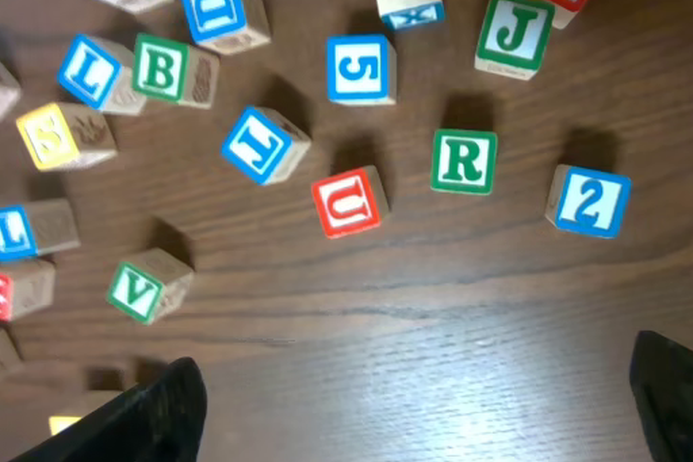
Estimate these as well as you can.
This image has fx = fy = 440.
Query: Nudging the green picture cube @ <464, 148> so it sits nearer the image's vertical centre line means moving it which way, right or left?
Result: Left
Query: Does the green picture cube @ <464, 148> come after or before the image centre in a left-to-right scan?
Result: After
